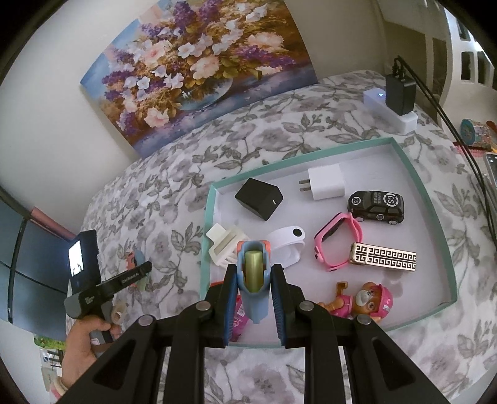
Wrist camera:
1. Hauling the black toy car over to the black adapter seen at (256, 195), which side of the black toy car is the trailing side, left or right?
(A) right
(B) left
(A)
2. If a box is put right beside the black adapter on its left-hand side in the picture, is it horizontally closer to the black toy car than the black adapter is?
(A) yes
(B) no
(B)
